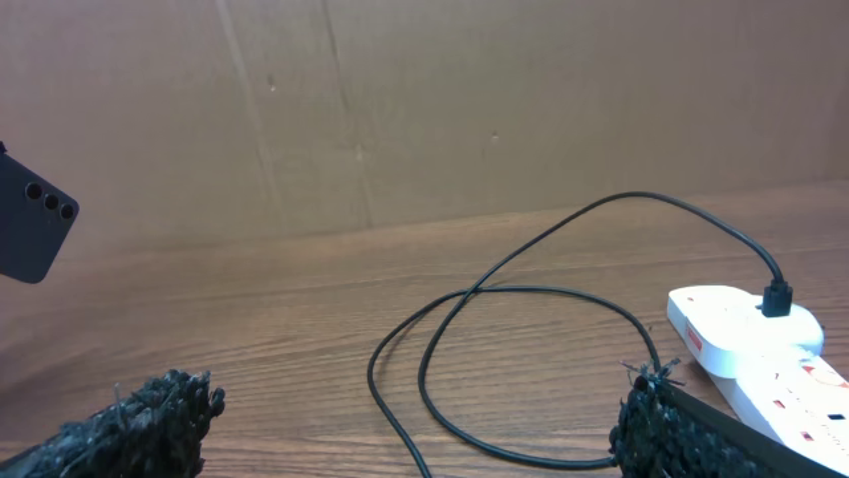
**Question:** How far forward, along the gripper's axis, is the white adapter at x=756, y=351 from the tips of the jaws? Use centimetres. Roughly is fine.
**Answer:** 14

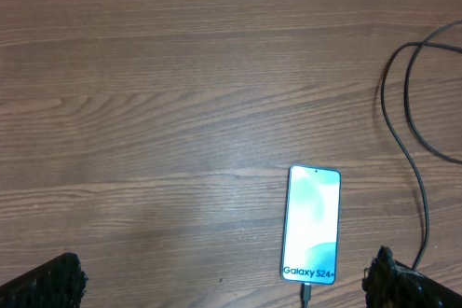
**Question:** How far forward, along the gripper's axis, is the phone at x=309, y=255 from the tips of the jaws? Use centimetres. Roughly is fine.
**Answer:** 25

